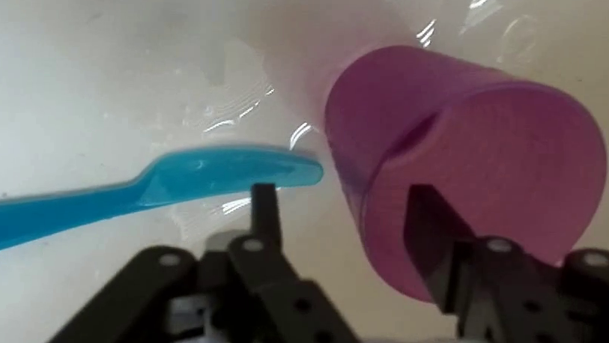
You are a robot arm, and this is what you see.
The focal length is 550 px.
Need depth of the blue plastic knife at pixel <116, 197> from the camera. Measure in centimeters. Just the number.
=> 23.1
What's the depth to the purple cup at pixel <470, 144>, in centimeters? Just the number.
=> 23.3
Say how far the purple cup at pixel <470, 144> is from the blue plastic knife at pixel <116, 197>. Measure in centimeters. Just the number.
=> 15.0
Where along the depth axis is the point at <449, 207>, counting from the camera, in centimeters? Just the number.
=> 15.4
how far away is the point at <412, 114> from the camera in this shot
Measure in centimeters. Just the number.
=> 17.1
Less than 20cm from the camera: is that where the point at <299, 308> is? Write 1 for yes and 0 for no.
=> 1
